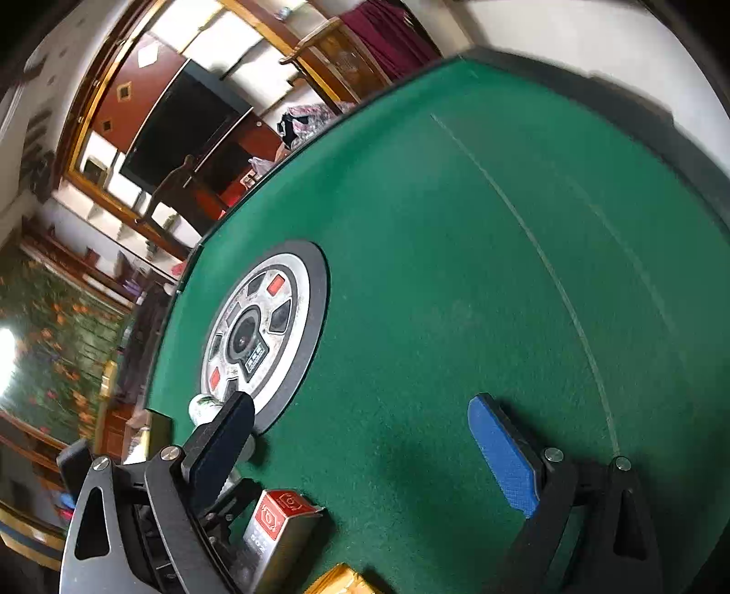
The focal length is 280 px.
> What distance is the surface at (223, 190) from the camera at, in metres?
2.081 metres
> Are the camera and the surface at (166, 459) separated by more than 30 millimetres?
yes
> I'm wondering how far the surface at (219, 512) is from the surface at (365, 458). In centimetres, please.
11.0 centimetres
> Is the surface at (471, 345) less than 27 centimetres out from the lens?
yes
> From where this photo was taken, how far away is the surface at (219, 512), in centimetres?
13.3 centimetres
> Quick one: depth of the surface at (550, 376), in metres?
0.100 metres
